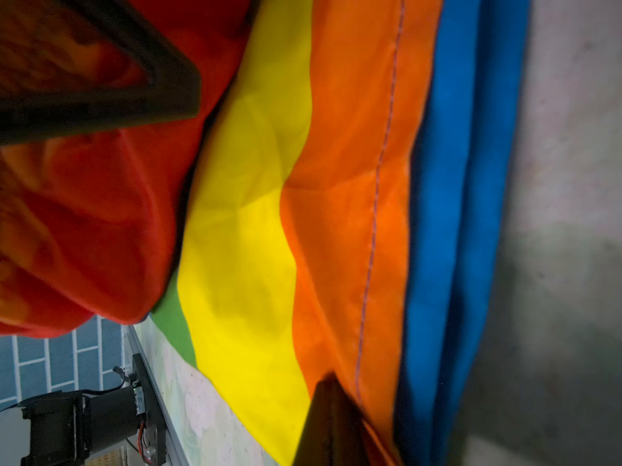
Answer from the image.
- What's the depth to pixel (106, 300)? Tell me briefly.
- Around 6.7 inches.
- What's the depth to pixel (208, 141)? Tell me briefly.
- Around 5.7 inches.
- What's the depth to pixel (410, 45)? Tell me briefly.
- Around 2.6 inches.
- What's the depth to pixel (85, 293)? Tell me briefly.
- Around 6.3 inches.
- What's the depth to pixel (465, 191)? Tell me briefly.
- Around 2.4 inches.
